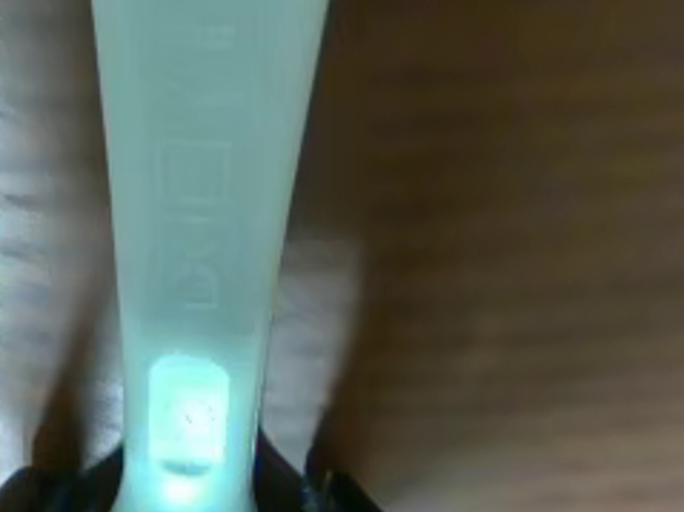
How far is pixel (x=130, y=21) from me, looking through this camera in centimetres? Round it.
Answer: Approx. 6 centimetres
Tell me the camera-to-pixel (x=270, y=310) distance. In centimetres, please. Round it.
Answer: Approx. 8 centimetres
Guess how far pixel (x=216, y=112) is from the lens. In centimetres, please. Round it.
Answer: Approx. 7 centimetres
